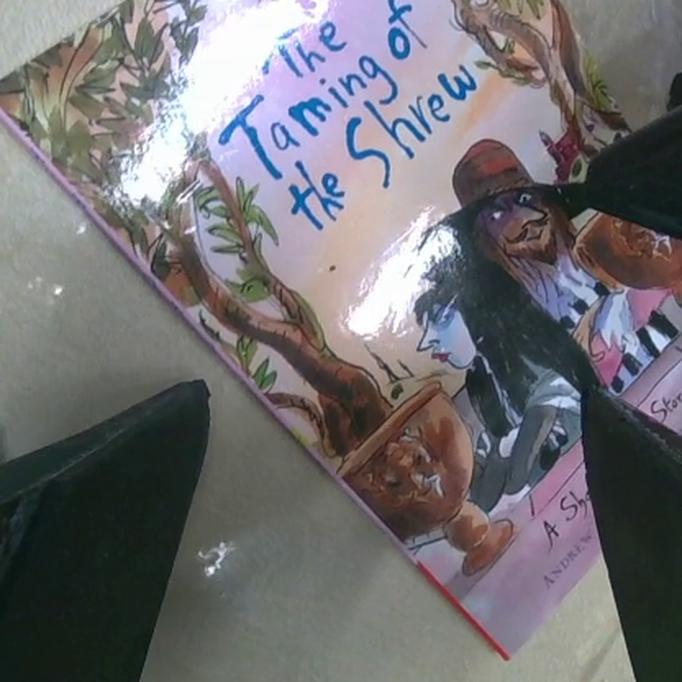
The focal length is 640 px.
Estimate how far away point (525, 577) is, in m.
0.19
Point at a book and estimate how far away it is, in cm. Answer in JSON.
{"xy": [323, 131], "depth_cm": 15.7}
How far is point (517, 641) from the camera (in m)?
0.19
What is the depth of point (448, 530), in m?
0.18
